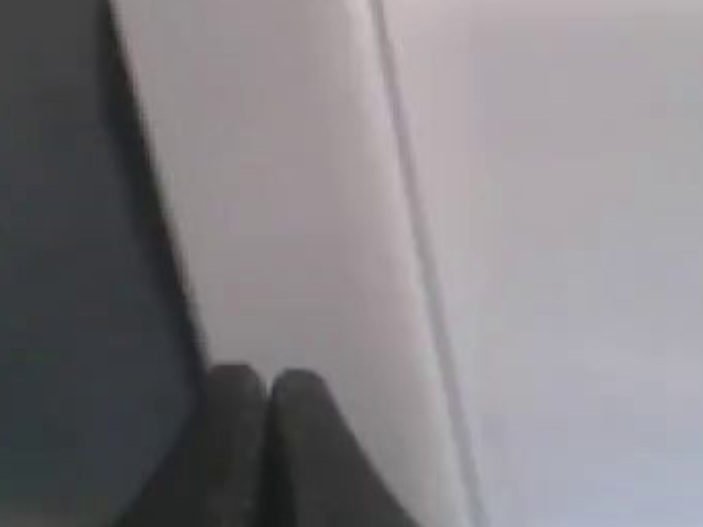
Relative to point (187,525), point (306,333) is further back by eighteen centimetres.
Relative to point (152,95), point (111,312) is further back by four centimetres.
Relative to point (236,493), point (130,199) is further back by eighteen centimetres.
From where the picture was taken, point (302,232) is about twenty-five centimetres away.
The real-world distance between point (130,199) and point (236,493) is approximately nineteen centimetres.
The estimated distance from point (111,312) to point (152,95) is seven centimetres.
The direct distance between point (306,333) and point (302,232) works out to three centimetres.
